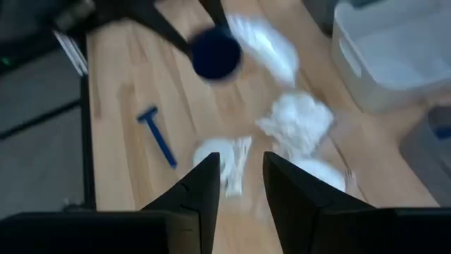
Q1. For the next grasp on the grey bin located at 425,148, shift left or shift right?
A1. right

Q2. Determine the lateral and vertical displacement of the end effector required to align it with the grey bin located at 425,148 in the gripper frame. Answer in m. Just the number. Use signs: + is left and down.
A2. [-0.192, 0.046]

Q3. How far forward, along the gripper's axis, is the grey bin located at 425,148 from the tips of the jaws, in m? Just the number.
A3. 0.111

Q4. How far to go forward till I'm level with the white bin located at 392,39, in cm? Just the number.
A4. 26.7

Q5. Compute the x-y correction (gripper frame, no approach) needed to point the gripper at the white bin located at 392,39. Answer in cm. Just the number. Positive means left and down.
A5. [-23.9, -5.8]

